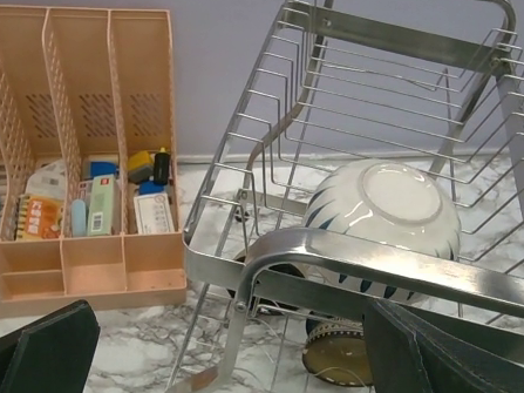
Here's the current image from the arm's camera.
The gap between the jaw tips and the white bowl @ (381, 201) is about 174 millimetres.
